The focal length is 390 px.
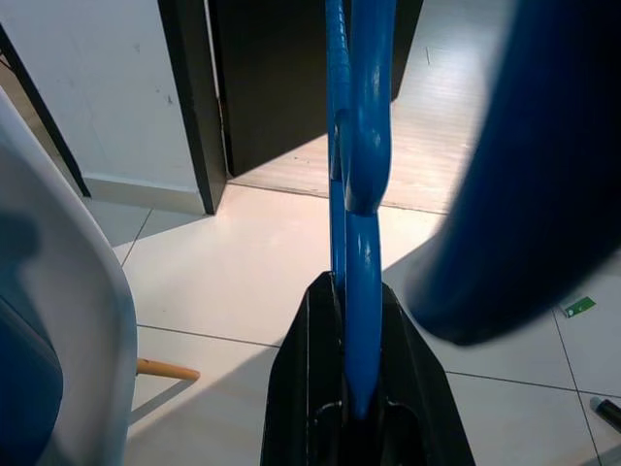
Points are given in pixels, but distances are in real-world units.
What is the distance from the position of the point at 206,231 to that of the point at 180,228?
0.231 ft

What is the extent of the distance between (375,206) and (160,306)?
3.101ft

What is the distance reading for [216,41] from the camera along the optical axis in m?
0.899

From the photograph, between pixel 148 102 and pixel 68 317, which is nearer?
pixel 68 317

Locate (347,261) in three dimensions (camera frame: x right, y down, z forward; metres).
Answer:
(0.006, 0.006, 0.067)

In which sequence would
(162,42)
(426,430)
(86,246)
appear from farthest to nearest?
(162,42) → (86,246) → (426,430)

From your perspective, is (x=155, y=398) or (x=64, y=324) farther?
(x=155, y=398)

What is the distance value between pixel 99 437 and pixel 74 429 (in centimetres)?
3.0

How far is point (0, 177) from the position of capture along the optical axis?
12.92 inches

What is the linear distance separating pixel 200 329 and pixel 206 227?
303mm

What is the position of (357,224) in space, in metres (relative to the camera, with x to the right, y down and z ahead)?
(0.008, -0.001, 0.067)

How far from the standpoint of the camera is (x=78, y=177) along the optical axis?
1.096m

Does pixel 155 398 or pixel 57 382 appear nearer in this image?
pixel 57 382

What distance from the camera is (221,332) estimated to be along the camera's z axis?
0.896 m

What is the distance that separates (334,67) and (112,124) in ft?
3.208

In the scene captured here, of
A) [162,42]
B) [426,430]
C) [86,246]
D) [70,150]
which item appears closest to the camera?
[426,430]

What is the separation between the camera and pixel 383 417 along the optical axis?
0.065m

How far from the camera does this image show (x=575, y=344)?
3.204 ft

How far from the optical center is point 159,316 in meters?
0.905

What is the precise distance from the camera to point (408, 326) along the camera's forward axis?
0.261 ft

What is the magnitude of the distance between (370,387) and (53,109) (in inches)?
43.65

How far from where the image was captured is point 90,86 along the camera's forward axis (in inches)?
34.29

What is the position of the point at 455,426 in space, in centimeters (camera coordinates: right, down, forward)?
(2.3, 3.2, 6.3)
